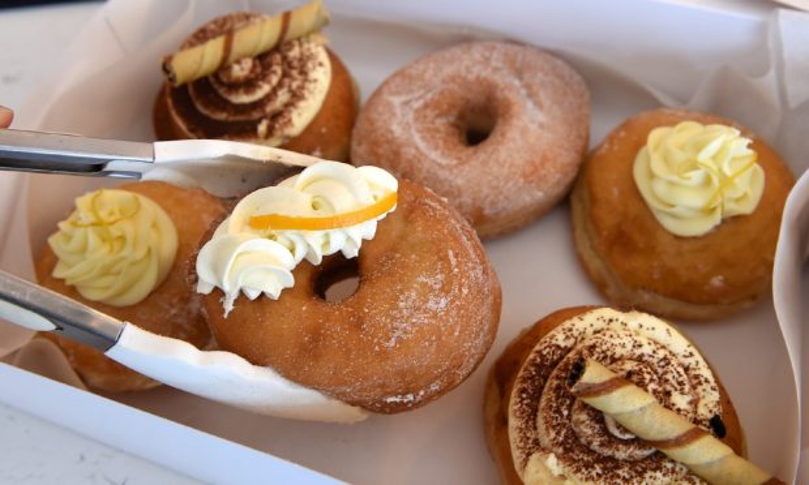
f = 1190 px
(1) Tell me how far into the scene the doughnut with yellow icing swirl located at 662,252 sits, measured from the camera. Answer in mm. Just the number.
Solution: 448
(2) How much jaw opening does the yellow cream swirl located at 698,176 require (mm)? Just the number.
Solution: 49
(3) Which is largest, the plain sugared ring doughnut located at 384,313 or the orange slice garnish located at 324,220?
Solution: plain sugared ring doughnut
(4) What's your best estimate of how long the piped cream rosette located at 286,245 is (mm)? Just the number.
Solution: 72
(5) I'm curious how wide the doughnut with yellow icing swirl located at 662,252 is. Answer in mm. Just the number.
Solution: 81
